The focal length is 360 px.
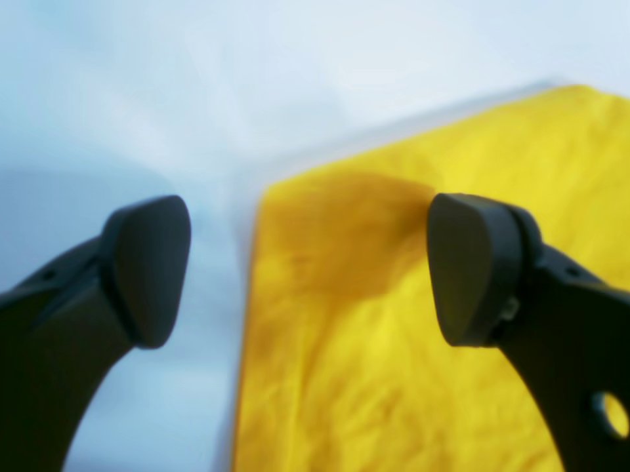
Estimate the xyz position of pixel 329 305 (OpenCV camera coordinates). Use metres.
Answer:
(0.006, 0.027, 0.138)

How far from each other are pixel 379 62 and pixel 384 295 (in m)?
0.090

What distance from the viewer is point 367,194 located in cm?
13.4

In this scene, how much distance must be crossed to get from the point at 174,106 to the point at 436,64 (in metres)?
0.101

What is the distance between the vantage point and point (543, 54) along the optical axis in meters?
0.135

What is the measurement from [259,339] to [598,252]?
0.140 metres

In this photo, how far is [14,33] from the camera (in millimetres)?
129

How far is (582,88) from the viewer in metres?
0.135

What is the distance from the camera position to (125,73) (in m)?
0.135

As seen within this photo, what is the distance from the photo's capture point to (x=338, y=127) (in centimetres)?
13.7

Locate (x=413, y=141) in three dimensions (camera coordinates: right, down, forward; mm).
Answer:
(37, -35, 135)

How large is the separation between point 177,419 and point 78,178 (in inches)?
4.12

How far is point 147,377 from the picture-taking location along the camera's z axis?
0.146 m

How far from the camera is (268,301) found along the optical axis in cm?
14.0

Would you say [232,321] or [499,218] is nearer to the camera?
[499,218]

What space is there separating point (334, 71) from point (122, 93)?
0.265ft

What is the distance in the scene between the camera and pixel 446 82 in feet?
0.445

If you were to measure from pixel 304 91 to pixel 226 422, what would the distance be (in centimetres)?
13.7

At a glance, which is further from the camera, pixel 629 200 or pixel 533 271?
pixel 629 200

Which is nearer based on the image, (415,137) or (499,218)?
(499,218)

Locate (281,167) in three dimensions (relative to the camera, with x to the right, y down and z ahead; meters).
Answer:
(-0.013, -0.026, 0.137)
